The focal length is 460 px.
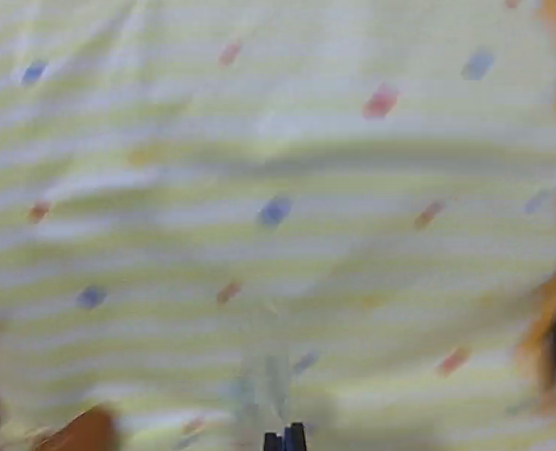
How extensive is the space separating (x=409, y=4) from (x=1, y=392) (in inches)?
17.15

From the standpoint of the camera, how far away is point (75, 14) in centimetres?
27.8

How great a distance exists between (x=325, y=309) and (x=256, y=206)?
0.087 m

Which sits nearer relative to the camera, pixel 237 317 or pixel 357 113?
pixel 357 113

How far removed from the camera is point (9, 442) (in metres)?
0.292

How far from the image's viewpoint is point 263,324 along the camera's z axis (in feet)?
1.032

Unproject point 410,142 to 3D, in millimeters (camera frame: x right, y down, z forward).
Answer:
(82, -55, 284)

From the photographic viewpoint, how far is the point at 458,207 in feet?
0.955

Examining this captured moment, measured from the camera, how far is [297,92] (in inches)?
11.15

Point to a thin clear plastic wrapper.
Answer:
[266, 387]

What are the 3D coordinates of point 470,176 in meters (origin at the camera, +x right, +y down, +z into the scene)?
(0.124, -0.037, 0.286)

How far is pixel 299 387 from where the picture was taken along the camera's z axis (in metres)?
0.333

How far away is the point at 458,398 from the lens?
1.035ft

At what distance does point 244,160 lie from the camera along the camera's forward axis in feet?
0.931

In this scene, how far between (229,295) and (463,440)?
0.621ft

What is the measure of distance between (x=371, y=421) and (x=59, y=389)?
241 millimetres

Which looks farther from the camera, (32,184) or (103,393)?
(103,393)
